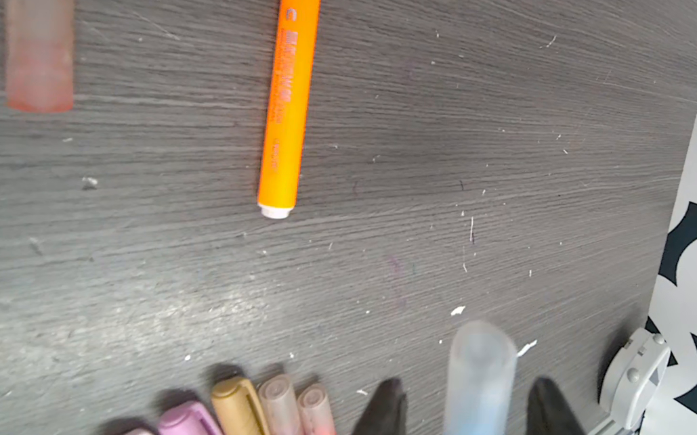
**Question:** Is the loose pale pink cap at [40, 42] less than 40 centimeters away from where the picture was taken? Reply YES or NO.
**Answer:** YES

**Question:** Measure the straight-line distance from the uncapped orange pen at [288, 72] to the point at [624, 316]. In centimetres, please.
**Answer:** ~49.5 centimeters

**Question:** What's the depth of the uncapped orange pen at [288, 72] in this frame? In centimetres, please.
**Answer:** ~19.3 centimeters

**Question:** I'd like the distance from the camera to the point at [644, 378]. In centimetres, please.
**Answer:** ~45.9 centimeters

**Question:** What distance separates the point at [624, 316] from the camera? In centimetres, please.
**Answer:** ~49.8 centimeters

